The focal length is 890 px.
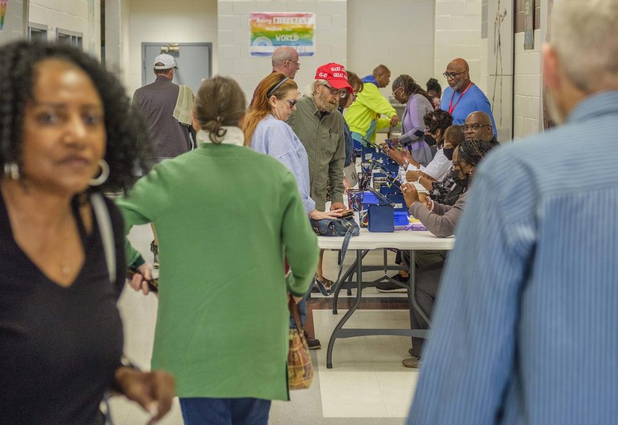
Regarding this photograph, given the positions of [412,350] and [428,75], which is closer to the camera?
[412,350]

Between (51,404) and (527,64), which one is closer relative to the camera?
(51,404)

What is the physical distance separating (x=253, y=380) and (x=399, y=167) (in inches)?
189

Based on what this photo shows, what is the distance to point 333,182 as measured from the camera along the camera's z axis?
5504 mm

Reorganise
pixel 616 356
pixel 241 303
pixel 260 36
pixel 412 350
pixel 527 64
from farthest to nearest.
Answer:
pixel 260 36, pixel 527 64, pixel 412 350, pixel 241 303, pixel 616 356

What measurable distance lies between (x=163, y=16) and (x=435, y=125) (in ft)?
25.6

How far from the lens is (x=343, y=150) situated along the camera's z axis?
551 cm

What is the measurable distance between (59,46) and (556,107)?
75 centimetres

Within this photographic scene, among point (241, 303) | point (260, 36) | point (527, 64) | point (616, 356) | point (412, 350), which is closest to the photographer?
point (616, 356)

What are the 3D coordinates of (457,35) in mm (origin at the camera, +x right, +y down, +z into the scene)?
(1980, -2360, 11803)

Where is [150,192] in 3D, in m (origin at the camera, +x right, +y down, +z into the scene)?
(-0.43, -0.05, 2.39)

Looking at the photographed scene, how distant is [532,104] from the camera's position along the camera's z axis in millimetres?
6890

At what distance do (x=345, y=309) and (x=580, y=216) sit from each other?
474 centimetres

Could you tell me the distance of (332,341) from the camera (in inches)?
183

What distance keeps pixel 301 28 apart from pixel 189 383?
32.0 ft

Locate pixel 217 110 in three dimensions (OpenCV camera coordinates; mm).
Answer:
(-263, -292, 2541)

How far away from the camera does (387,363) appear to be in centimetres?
470

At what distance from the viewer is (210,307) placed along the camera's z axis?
91.9 inches

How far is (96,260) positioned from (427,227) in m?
3.16

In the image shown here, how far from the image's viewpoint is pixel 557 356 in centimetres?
121

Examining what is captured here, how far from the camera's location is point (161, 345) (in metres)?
2.39

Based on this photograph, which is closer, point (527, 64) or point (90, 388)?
point (90, 388)

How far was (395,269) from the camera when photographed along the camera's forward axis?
6040mm
